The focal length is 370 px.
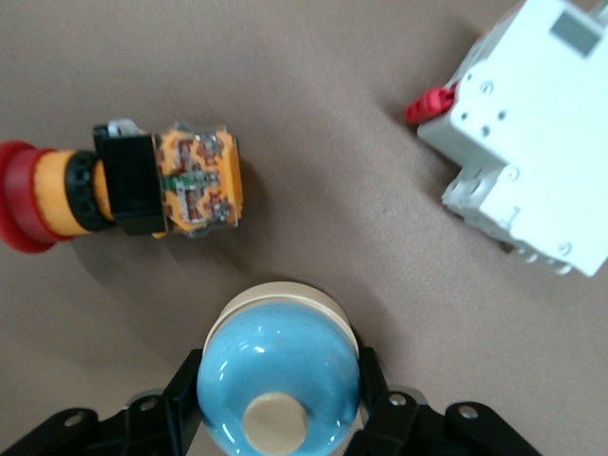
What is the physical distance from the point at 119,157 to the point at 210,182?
0.095 ft

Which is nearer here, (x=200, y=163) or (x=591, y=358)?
(x=200, y=163)

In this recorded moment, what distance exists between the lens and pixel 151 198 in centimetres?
11.7

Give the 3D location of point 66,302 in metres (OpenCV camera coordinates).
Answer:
(-0.100, 0.031, 0.152)

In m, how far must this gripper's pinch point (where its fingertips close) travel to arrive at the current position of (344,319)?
0.040

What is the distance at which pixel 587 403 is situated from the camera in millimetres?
155

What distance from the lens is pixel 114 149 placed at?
0.113 meters

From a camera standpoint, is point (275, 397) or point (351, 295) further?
point (351, 295)

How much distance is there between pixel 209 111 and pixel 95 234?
6.8 cm

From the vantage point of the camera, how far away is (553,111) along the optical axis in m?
0.106

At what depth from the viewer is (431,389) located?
15.5 centimetres

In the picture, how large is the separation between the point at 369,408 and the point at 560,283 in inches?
3.72

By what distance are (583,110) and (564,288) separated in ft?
0.251

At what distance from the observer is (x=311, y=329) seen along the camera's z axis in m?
0.126

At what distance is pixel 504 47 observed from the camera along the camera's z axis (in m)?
0.104

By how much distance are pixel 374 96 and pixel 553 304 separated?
0.111m

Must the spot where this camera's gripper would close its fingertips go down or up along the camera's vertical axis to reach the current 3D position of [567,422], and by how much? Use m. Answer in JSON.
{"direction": "down", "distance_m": 0.023}

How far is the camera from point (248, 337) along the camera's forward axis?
121mm

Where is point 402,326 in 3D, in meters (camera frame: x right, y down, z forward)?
(0.040, 0.040, 0.152)

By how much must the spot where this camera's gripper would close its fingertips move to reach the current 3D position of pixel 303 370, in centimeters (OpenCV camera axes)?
(1.0, -1.5, -4.6)

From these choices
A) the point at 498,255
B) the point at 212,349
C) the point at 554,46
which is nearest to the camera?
the point at 554,46

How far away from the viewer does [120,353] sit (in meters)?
0.155

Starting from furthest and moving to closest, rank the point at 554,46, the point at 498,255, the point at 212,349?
the point at 498,255, the point at 212,349, the point at 554,46

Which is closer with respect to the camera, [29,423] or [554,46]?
[554,46]

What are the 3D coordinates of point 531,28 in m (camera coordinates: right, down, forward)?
(0.064, -0.057, 0.103)

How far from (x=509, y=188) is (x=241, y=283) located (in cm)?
10.2

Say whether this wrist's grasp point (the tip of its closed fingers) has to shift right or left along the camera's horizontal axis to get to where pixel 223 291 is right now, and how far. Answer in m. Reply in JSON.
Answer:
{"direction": "left", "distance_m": 0.023}
